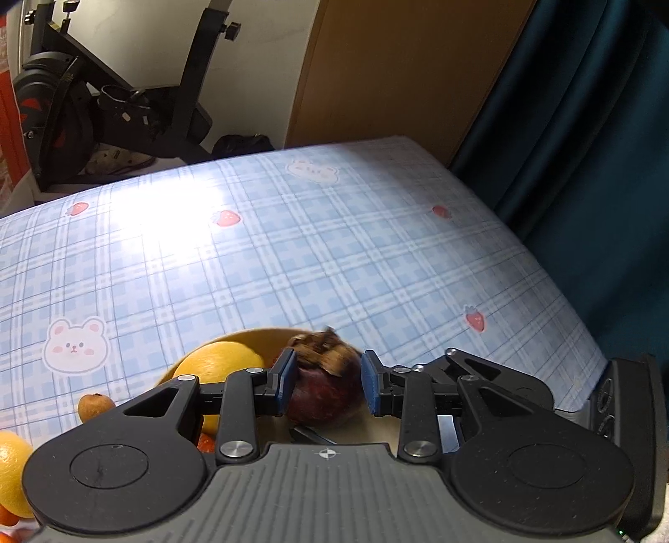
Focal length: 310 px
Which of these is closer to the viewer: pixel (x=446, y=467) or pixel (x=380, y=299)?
pixel (x=446, y=467)
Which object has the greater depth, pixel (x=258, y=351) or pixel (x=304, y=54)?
pixel (x=304, y=54)
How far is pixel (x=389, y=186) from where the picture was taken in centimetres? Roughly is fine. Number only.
37
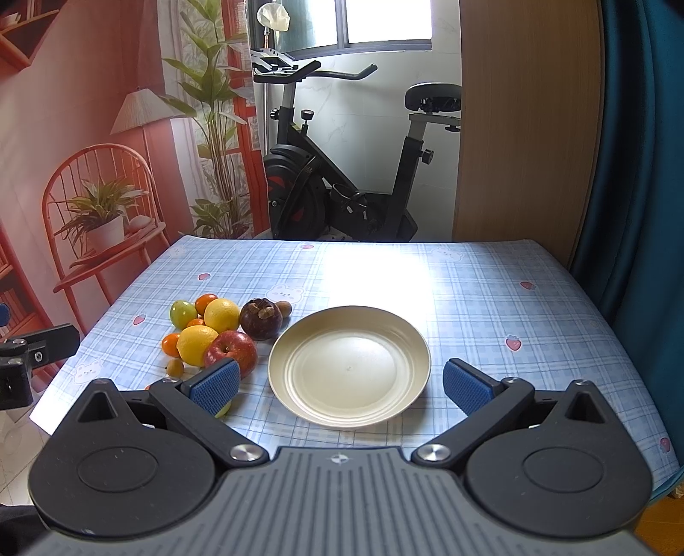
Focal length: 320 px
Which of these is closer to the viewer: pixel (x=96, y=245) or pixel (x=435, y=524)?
pixel (x=435, y=524)
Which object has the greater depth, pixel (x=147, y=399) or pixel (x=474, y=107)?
pixel (x=474, y=107)
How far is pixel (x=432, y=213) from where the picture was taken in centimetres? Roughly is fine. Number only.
138
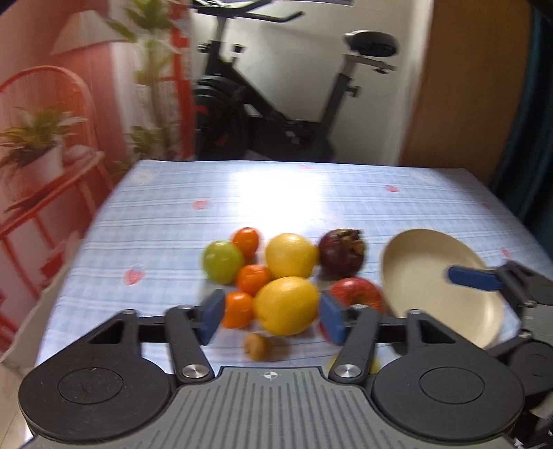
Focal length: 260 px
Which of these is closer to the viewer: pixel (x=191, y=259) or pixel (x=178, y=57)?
pixel (x=191, y=259)
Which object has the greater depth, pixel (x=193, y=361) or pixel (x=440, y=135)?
pixel (x=440, y=135)
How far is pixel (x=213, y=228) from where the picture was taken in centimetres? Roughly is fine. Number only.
36
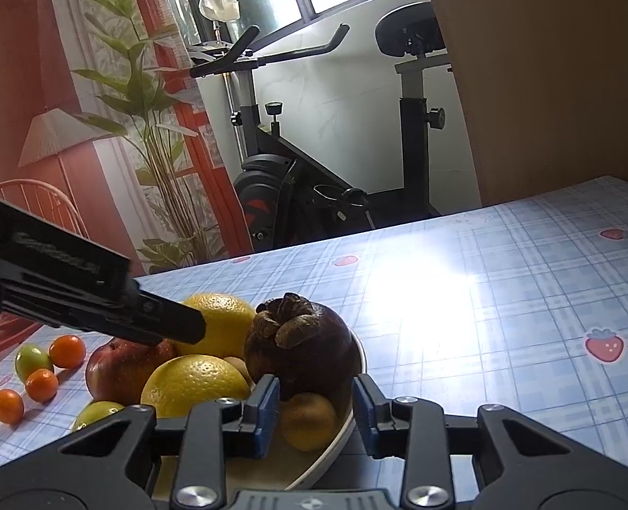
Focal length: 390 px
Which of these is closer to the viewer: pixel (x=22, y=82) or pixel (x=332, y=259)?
pixel (x=332, y=259)
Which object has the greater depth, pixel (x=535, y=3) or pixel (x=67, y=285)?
pixel (x=535, y=3)
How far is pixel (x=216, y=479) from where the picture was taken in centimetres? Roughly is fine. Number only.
6
